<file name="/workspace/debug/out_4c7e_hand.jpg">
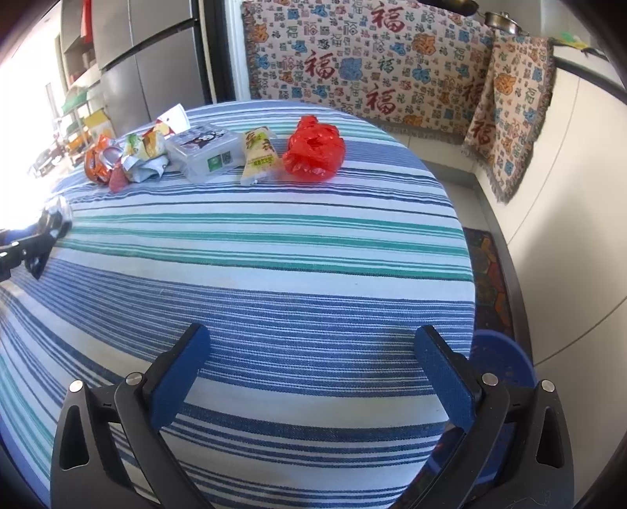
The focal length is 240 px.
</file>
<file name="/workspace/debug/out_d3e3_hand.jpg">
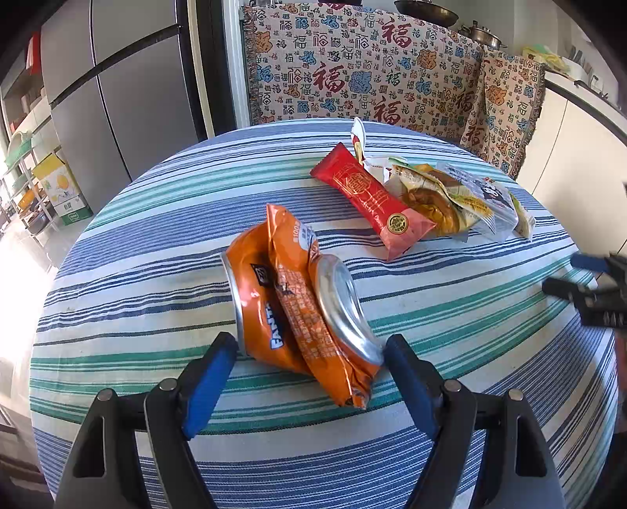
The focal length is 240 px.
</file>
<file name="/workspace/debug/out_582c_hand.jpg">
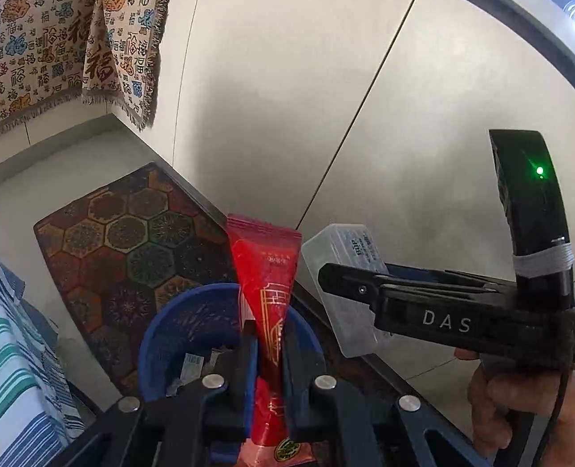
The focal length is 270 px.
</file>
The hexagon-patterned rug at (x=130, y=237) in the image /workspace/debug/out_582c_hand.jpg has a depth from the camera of 63.3 cm.
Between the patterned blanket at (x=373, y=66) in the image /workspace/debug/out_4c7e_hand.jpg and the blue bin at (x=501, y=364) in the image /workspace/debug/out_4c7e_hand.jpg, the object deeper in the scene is the patterned blanket.
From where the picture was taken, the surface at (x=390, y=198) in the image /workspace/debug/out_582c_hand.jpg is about 38.9 cm away.
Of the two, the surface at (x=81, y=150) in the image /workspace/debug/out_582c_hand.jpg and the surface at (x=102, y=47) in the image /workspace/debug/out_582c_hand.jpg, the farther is the surface at (x=81, y=150) in the image /workspace/debug/out_582c_hand.jpg.
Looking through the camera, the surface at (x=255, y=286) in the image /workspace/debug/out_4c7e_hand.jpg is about 12.9 cm away.
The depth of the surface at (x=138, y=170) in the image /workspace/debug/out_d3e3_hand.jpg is 82.4 cm.
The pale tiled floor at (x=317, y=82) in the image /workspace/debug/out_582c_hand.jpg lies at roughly 36.4 cm from the camera.
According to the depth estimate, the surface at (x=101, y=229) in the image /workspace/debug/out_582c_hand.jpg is 61.1 cm from the camera.
